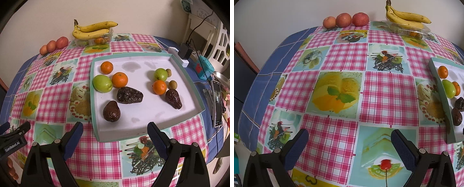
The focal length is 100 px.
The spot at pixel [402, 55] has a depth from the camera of 253 millimeters.
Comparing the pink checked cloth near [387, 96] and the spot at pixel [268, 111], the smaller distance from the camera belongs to the pink checked cloth near [387, 96].
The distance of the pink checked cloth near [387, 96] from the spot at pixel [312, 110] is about 168 millimeters.
